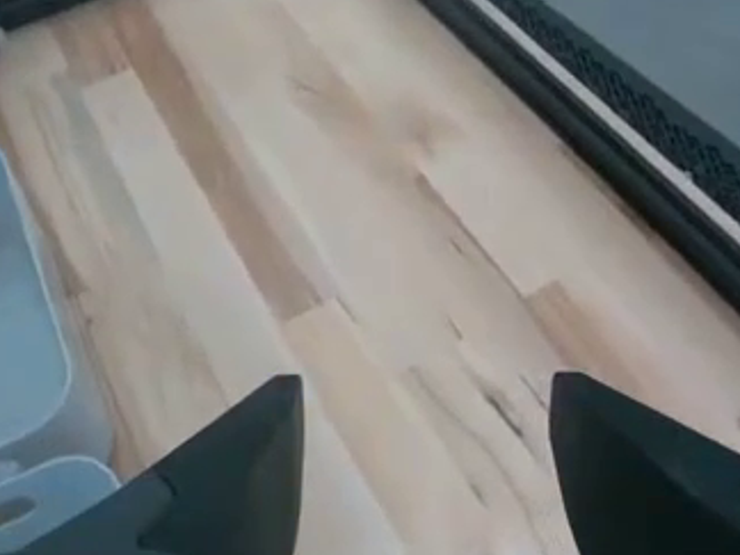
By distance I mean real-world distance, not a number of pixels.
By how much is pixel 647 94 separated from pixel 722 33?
1152mm

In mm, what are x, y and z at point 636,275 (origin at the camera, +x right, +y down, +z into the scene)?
(155, -1, 433)

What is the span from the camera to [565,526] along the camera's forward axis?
0.355 m

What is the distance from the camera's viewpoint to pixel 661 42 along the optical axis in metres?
1.833

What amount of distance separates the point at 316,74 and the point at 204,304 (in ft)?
0.683

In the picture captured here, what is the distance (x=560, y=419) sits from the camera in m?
0.102

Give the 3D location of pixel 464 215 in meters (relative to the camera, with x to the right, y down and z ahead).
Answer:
(0.059, -0.039, 0.464)

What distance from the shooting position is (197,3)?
0.607 metres

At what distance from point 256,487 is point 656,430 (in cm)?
4.5

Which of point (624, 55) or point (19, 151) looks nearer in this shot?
point (19, 151)

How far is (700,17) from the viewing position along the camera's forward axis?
188.2cm

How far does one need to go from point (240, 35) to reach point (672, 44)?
5.106 feet

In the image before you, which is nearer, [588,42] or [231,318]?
[231,318]

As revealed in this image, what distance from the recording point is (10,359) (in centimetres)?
42.0

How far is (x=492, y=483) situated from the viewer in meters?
0.369

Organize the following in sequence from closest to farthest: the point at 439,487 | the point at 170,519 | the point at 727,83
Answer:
the point at 170,519 < the point at 439,487 < the point at 727,83

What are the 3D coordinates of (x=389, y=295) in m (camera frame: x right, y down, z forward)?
(0.011, 0.011, 0.434)

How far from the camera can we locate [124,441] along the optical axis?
0.391 m

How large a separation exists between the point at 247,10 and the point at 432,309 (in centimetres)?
32.1

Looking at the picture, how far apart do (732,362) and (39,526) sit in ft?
1.161

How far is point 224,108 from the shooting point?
0.532 meters

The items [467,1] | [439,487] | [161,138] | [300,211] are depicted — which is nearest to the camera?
[439,487]

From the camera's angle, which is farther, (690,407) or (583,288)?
(583,288)
